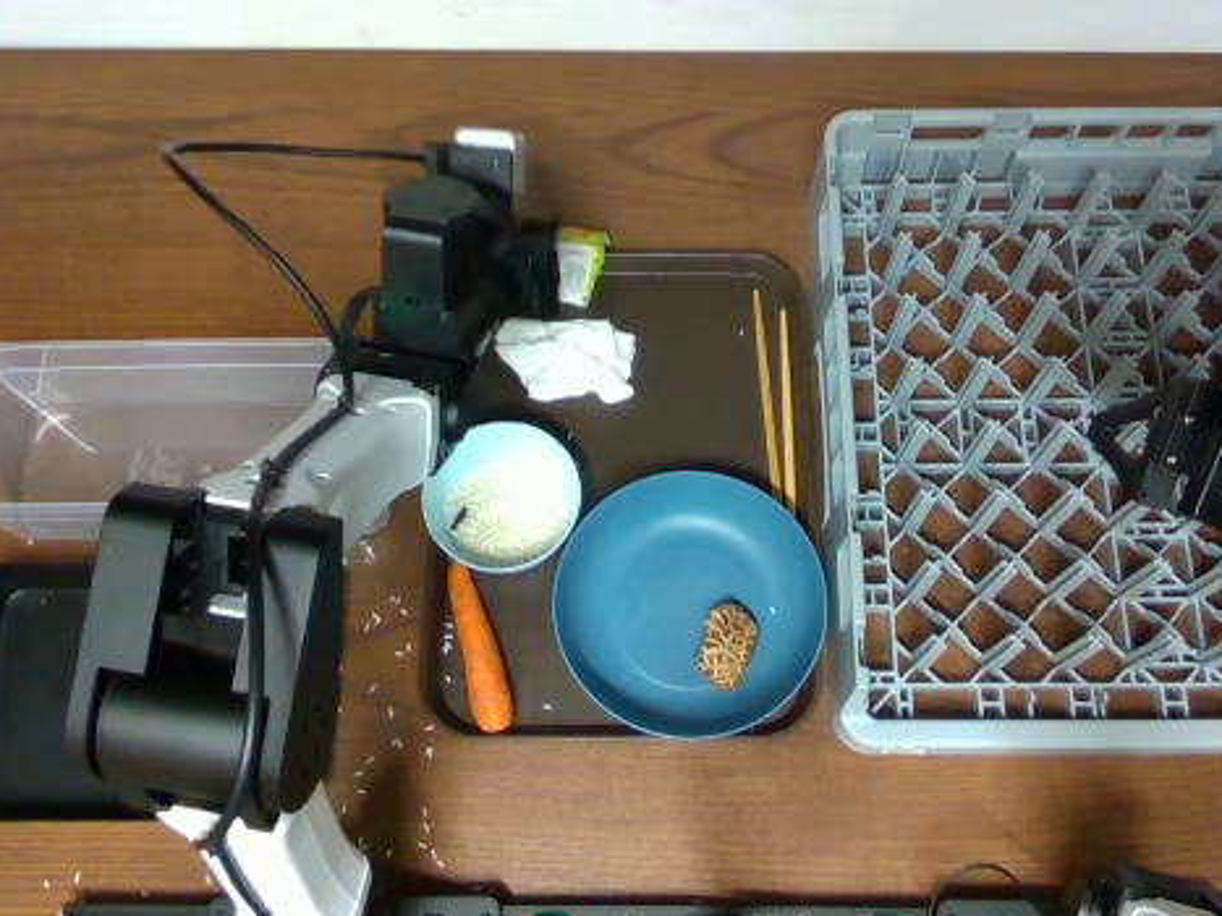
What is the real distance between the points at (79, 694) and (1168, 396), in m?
0.518
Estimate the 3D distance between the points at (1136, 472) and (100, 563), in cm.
48.1
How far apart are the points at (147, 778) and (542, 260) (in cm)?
43.6
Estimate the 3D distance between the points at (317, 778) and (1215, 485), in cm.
43.8
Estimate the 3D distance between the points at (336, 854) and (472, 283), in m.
0.337
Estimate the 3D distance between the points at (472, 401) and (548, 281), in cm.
13.0
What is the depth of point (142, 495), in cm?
49.7
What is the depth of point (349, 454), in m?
0.573
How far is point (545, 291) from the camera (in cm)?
81.9
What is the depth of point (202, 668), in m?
0.493
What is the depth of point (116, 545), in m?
0.483
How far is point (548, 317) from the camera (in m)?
0.832
